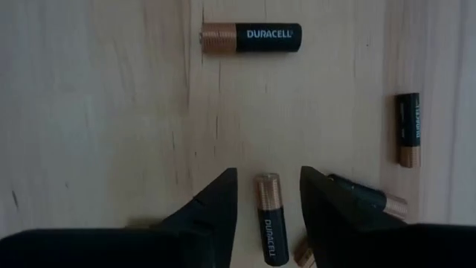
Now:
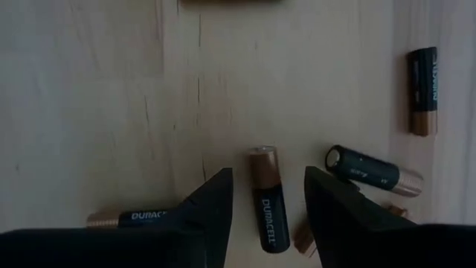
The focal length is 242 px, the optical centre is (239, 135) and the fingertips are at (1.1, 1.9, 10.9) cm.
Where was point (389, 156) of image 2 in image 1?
[378, 184]
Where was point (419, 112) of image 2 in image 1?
[404, 147]
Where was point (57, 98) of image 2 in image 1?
[101, 129]
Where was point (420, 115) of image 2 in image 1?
[406, 150]
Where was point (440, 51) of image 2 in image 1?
[424, 96]
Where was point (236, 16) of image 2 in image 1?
[251, 63]
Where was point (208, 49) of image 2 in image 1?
[226, 91]
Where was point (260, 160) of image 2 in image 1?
[265, 186]
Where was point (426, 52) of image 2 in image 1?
[411, 96]
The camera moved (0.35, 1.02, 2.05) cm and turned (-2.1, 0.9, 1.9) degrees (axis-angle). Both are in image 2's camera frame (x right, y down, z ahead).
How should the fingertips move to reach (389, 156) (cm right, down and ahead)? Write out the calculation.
Match in image 1: (378, 184)
Lens distortion: small
Without the rotation = (378, 184) rotated by (2.1, -0.9, -1.9) degrees = (374, 170)
Shift in x = 374 - 389 = -15 px
Pixels from centre = 374 - 239 = 135 px
Depth = (focal length * move right - pixels from centre * move ahead) / shift = (242 * 0.35 - 135 * 2.05) / (-15) = (84.7 - 276.75) / (-15) = -192.05 / (-15) = 12.8 cm
Right of the camera = (x - centre x) * depth / focal length = (389 - 239) * 12.8 / 242 = 7.9 cm
Down from the camera = (y - centre y) * depth / focal length = (156 - 135) * 12.8 / 242 = 1.1 cm
Offset = (right, down, depth) - fingertips = (7.9, 1.1, 12.8) - (1.1, 1.9, 10.9) = (6.8, -0.8, 1.9) cm
Between the fingers? no
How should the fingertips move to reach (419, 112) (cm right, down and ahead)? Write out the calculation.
Match in image 1: (404, 147)
Lens distortion: small
Without the rotation = (404, 147) rotated by (2.1, -0.9, -1.9) degrees = (399, 133)
Shift in y = 133 - 112 = 21 px
Pixels from centre = 133 - 135 = -2 px
Depth = (focal length * move down - pixels from centre * move ahead) / shift = (242 * 1.02 - (-2) * 2.05) / 21 = (246.84 - (-4.1)) / 21 = 250.94 / 21 = 11.9 cm
Right of the camera = (x - centre x) * depth / focal length = (419 - 239) * 11.9 / 242 = 8.9 cm
Down from the camera = (y - centre y) * depth / focal length = (112 - 135) * 11.9 / 242 = -1.1 cm
Offset = (right, down, depth) - fingertips = (8.9, -1.1, 11.9) - (1.1, 1.9, 10.9) = (7.8, -3.0, 1.0) cm
Between the fingers? no
